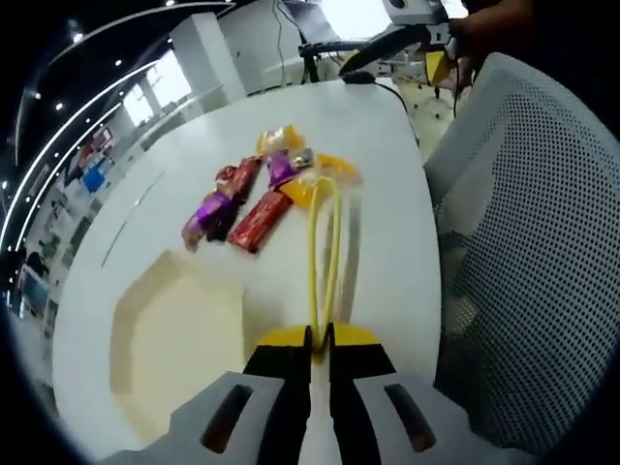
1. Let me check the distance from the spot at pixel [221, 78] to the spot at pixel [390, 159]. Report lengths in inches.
Somewhere around 168.8 in.
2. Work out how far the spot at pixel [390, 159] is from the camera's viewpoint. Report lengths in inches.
8.9 in.
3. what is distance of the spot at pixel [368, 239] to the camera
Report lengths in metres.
Roughly 0.168 m.
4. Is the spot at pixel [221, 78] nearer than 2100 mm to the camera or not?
No
